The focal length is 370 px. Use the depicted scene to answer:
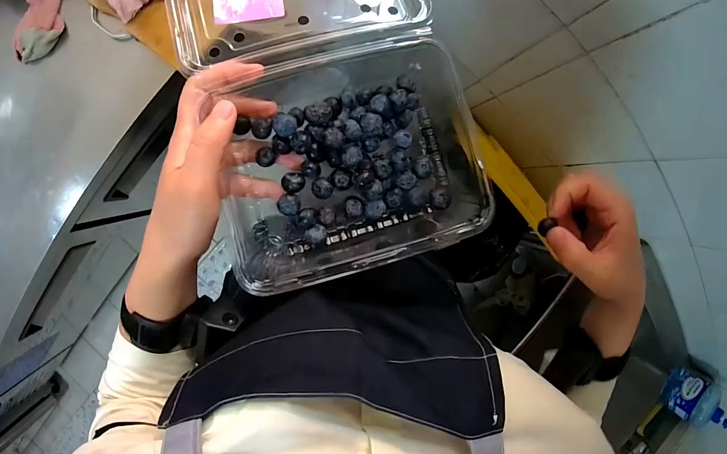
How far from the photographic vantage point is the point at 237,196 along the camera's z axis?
0.249m

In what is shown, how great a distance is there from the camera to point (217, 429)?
0.161 metres

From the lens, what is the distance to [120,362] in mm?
246

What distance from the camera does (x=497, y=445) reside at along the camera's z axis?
0.571ft

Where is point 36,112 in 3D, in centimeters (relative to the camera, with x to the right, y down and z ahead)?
(-51.6, -18.5, 39.9)

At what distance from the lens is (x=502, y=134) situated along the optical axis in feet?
2.649

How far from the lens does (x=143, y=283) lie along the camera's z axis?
22.0cm

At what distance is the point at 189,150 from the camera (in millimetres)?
186

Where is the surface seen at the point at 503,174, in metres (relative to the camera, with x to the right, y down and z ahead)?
(0.240, -0.084, 0.591)

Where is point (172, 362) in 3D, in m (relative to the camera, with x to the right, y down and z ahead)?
(-0.156, 0.118, 0.268)

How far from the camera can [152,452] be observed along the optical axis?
15.7 centimetres

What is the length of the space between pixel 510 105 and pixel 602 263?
0.541 meters

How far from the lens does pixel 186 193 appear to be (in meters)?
0.187
